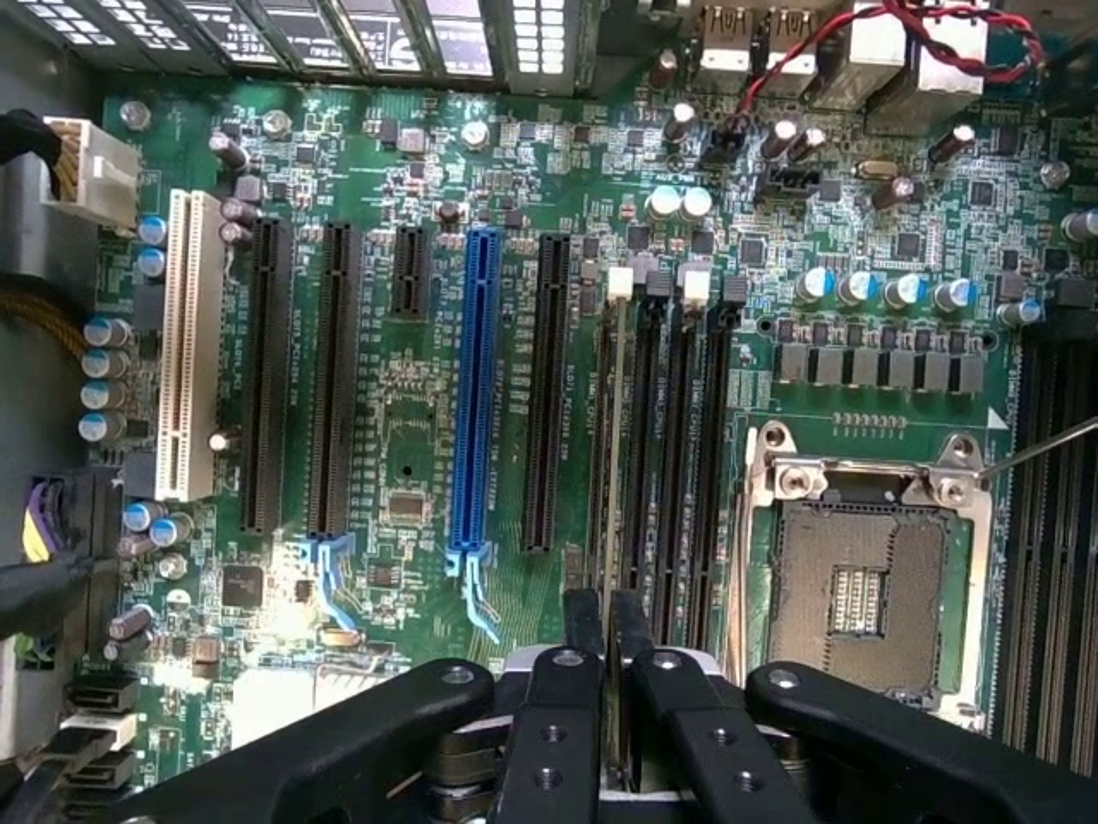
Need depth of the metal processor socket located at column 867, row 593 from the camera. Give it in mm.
Roughly 198 millimetres.
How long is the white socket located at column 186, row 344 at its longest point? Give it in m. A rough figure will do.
Roughly 0.08 metres.
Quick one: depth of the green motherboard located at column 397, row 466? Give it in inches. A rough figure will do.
Roughly 8 inches.
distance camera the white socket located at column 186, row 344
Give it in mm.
Roughly 181 millimetres.
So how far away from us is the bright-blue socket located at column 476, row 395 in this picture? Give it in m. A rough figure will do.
Roughly 0.19 metres.
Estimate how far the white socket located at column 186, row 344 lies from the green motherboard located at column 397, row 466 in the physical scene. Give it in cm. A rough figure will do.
Roughly 7 centimetres.
